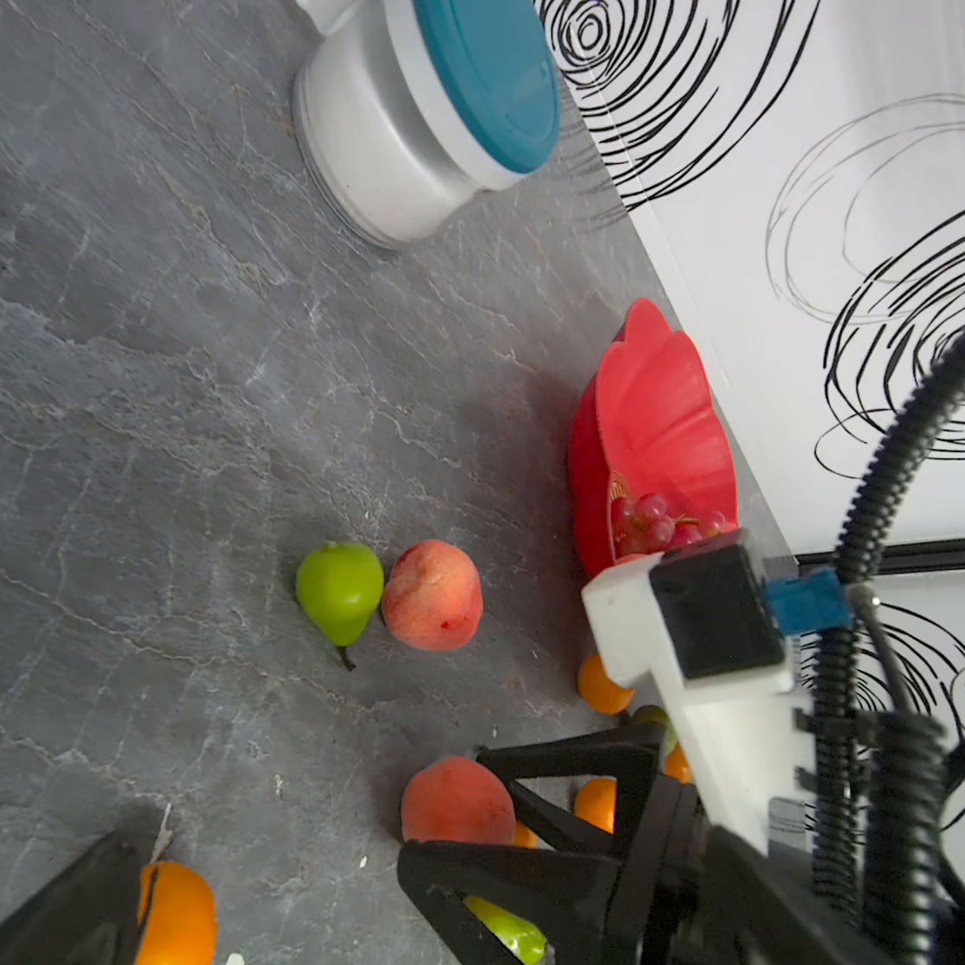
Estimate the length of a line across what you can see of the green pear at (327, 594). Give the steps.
Real span ~ 2.8 cm
Edges: (296, 582), (372, 613)
Apparent span = sqrt((372 - 296)**2 + (613 - 582)**2) = 82 px
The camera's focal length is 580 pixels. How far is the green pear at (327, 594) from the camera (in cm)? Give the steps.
Distance = focal length * real span / apparent span = 580 * 2.8 / 82 = 19.8 cm
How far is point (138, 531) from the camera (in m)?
0.176
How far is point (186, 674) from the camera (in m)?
0.181
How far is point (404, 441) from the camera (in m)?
0.267
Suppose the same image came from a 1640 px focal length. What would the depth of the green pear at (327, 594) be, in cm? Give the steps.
Distance = focal length * real span / apparent span = 1640 * 2.8 / 82 = 56.0 cm
